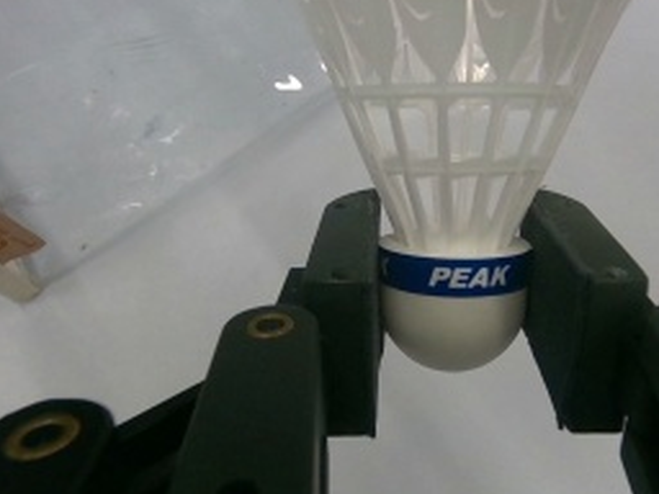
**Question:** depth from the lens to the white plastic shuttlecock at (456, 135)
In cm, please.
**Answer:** 8.0

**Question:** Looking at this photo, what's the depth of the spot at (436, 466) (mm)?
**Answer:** 218

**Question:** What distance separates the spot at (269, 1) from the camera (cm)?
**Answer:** 28.5

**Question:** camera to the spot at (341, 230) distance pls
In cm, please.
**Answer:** 9.5

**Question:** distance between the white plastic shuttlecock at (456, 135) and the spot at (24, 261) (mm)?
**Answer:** 248

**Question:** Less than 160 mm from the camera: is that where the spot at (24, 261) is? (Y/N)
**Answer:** N

